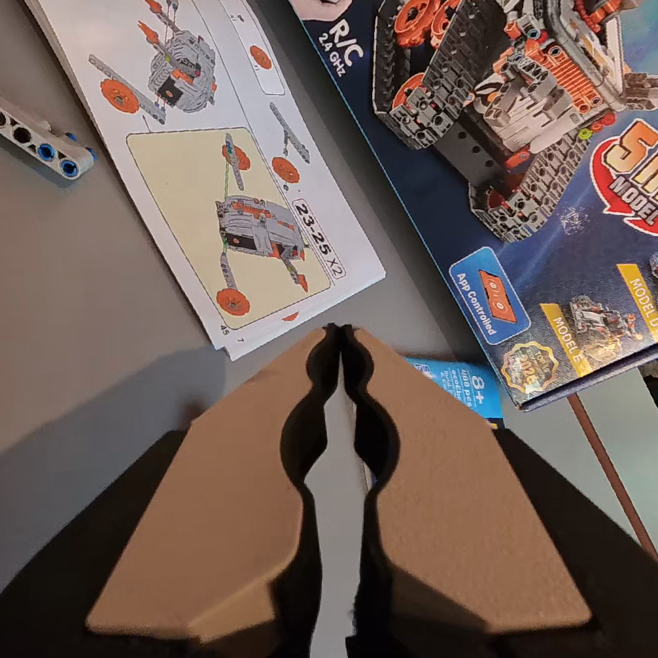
Prompt: How far off is the blue kit box located at (x=604, y=53) from whoever took this picture?
A: 16.2cm B: 26.5cm
Response: B: 26.5cm

Prompt: camera distance: the open instruction booklet located at (x=163, y=87) less than the grey beam located at (x=25, y=135)?
A: Yes B: No
Response: B: No

Prompt: Say how much deeper the spot at pixel (x=291, y=44) sits than the spot at pixel (x=484, y=575).
A: 13.5cm B: 26.8cm
Response: B: 26.8cm

Prompt: Tell me how far it is between the grey beam located at (x=25, y=135) and the blue kit box located at (x=604, y=53).
A: 25.8cm B: 37.7cm
Response: A: 25.8cm

